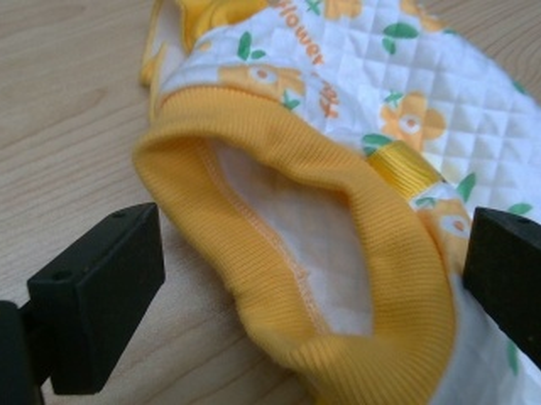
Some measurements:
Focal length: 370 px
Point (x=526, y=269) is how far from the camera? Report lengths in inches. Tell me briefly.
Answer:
Seen from the camera, point (x=526, y=269) lies at a depth of 2.8in.
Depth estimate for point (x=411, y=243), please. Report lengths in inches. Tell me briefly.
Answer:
The camera sees point (x=411, y=243) at a depth of 3.8in.
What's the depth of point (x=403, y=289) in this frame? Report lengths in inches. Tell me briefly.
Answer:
The z-distance from the camera to point (x=403, y=289) is 3.8in.
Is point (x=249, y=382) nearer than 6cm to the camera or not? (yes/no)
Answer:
No
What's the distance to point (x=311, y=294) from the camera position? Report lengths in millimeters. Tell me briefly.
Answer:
Point (x=311, y=294) lies at roughly 113mm from the camera.
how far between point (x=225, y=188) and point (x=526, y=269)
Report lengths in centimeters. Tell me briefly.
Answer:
The real-world distance between point (x=225, y=188) and point (x=526, y=269) is approximately 8.4cm.
